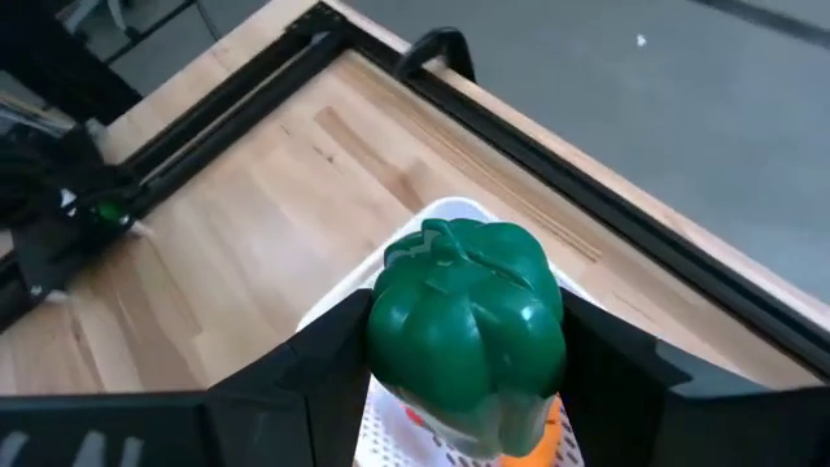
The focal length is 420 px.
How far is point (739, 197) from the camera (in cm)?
116.4
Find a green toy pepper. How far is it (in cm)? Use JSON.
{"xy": [468, 318], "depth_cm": 8.0}
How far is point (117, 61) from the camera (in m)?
2.184
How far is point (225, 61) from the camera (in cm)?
53.5
